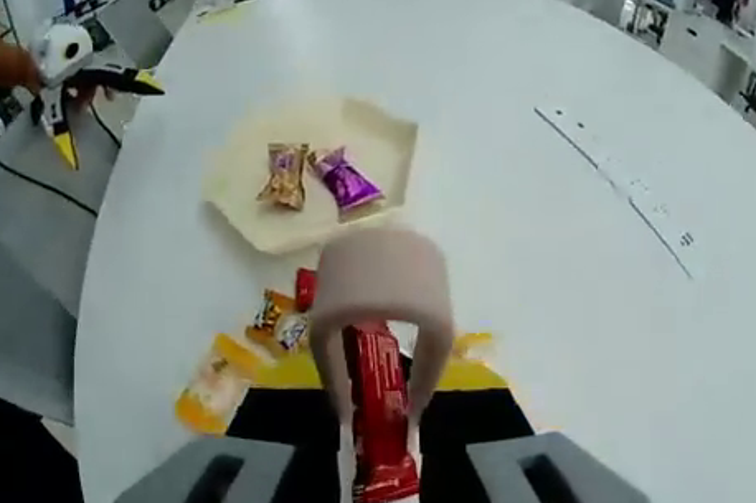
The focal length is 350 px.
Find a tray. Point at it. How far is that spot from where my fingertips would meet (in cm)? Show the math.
Where the fingertips would meet: at (410, 348), depth: about 12.8 cm
Tray: at (255, 218), depth: about 30.7 cm
Forward = object depth - fingertip depth = 30.7 - 12.8 = 17.9 cm
Right of the fingertips: about -12.8 cm
Down from the fingertips: about -4.3 cm
Straight-line distance = sqrt(forward^2 + right^2 + down^2) = sqrt(17.9^2 + (-12.8)^2 + (-4.3)^2) = 22.4 cm
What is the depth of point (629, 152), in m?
0.36
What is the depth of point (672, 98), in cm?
47.5
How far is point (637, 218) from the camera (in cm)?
29.3
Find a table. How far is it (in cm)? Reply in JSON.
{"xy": [585, 333], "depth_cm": 22.1}
